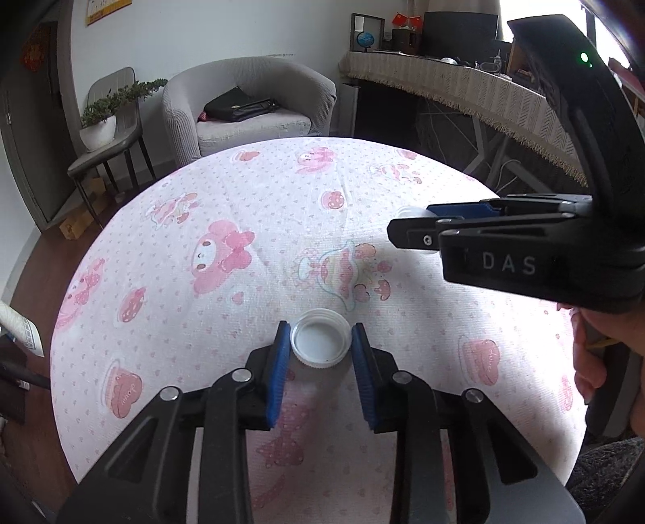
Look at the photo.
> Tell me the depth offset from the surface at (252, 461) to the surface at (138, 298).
The surface at (138, 298) sits deeper in the scene than the surface at (252, 461), by 54 mm.
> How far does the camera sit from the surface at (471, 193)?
Along the camera's viewing axis, the surface at (471, 193) is 245 mm out.
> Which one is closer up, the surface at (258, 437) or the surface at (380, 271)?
Of the surface at (258, 437) and the surface at (380, 271), the one in front from the camera's view is the surface at (258, 437).
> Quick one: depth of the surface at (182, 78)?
Measured from the camera, the surface at (182, 78) is 785 mm away.
